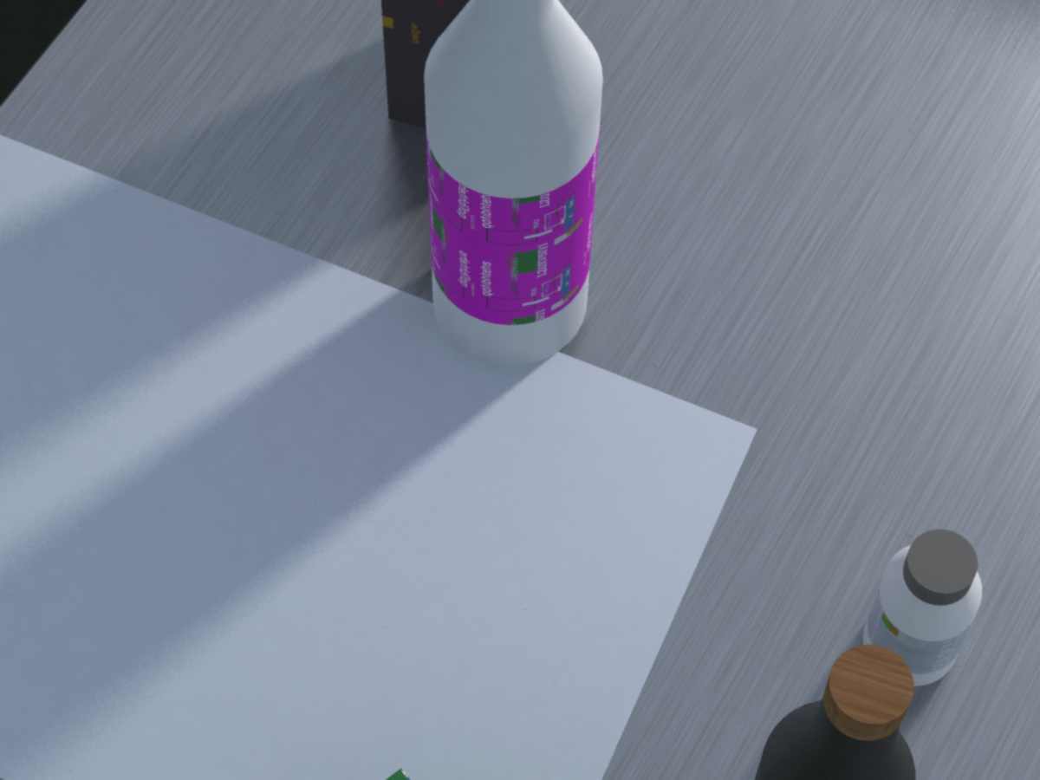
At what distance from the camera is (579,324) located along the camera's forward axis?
3.901 ft

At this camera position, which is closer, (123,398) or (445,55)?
(445,55)

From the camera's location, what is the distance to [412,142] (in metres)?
1.245

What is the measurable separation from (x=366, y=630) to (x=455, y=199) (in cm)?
20.4

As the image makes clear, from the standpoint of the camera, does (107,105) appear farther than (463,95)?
Yes

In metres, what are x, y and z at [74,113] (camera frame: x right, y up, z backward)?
(-0.228, 0.142, -1.251)

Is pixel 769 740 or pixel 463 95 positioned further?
pixel 463 95

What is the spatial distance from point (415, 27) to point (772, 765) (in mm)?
425

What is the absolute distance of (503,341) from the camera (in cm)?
116.1

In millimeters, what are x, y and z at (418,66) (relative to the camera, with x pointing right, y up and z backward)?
(-50, 160, -1202)

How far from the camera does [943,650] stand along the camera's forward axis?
3.519ft

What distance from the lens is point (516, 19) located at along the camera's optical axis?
0.975 m

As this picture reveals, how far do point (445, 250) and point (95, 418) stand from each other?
0.192m

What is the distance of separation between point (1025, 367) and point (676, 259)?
17.9cm

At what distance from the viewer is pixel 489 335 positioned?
1159 mm

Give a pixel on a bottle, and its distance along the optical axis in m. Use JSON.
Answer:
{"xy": [926, 603], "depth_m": 1.044}

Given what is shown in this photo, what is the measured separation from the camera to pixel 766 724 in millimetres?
1098

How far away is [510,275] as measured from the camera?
1107 mm
